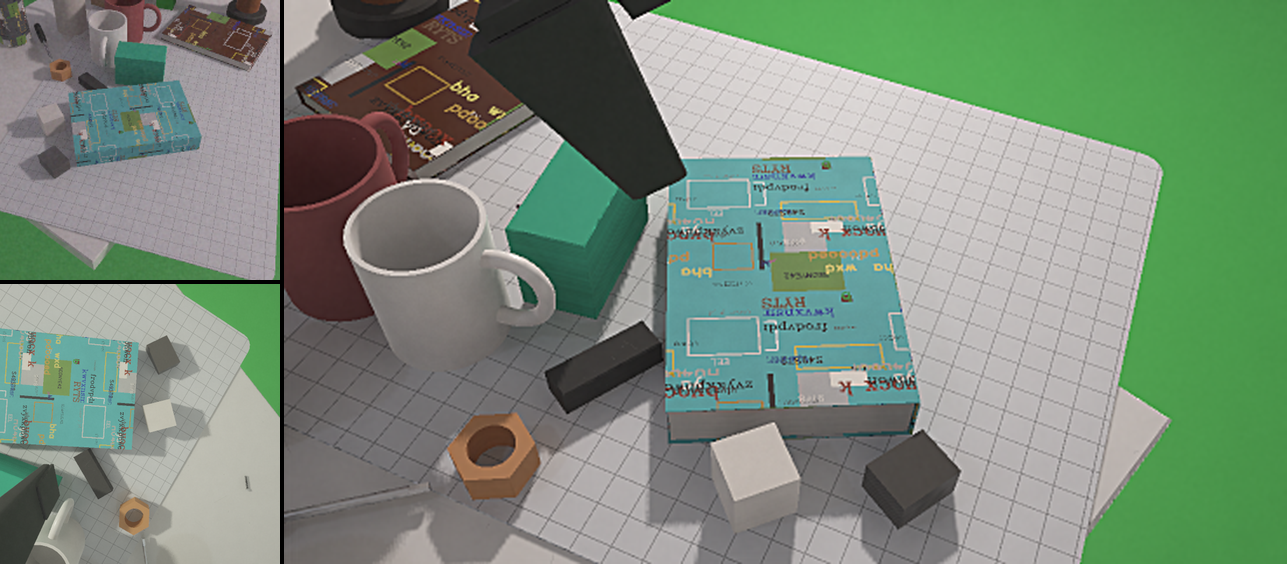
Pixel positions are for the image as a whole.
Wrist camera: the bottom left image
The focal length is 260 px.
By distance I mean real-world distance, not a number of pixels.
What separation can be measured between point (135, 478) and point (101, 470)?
0.050 metres

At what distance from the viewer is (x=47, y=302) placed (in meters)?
0.357

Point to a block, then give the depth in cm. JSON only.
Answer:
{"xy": [162, 355], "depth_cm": 34.0}

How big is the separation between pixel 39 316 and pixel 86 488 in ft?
0.779

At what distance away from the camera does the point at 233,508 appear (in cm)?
36.7

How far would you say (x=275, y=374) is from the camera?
132.8cm

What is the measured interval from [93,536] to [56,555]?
0.051 metres

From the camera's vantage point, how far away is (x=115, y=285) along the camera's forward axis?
360mm

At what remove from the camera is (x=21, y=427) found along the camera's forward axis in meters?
0.324

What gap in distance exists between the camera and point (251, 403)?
369 millimetres

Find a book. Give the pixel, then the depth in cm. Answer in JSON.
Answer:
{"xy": [49, 389], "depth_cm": 32.5}

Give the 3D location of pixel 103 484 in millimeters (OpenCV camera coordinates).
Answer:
(-45, 78, 340)

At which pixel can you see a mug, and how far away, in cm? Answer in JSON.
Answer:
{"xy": [60, 542], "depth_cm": 28.7}

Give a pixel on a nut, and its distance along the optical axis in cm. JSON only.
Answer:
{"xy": [136, 525], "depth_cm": 34.7}

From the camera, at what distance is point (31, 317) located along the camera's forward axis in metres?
0.356

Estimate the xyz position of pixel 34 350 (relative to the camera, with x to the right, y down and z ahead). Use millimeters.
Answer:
(-126, -88, 325)

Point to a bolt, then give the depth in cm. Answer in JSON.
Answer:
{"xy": [246, 483], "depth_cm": 36.5}

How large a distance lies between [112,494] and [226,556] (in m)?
0.188

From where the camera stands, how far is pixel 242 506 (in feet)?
1.206

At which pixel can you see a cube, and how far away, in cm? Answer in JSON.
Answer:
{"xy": [159, 415], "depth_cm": 32.7}
